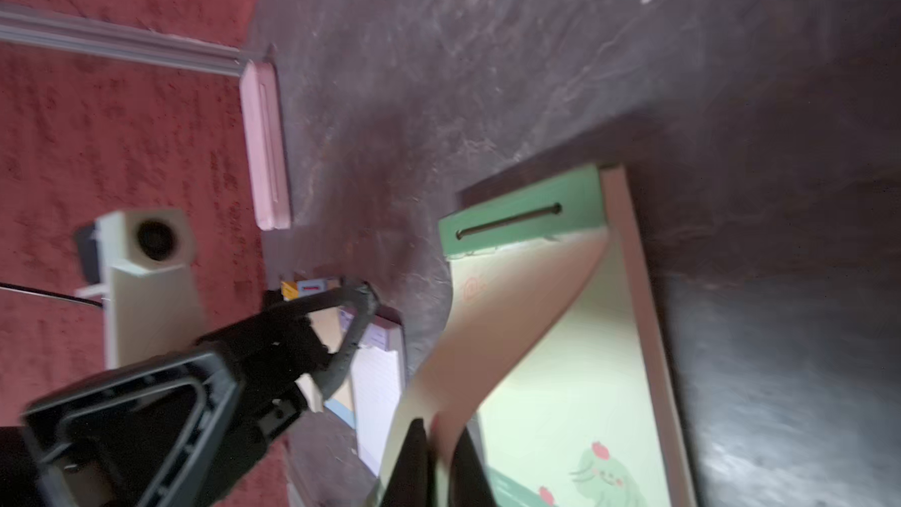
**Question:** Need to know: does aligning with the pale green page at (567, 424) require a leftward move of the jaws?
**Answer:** no

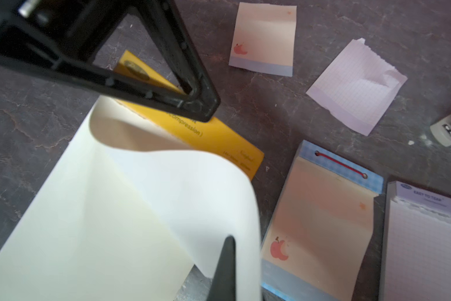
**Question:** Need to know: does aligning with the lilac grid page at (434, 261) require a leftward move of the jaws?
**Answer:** no

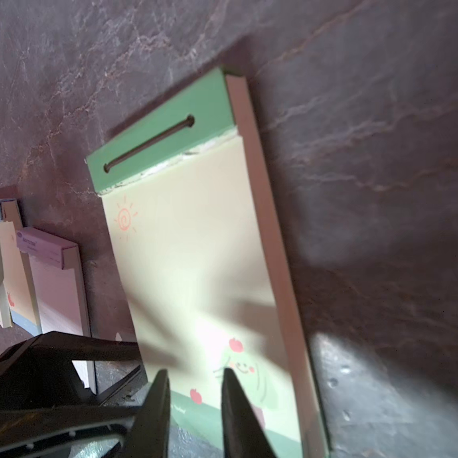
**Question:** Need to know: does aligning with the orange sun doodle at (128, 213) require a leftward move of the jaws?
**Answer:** yes

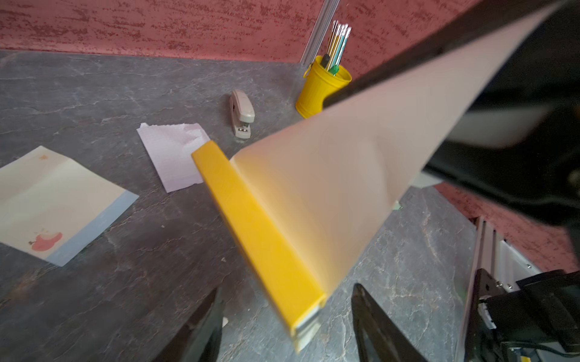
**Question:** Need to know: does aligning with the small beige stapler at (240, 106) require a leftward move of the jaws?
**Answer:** yes

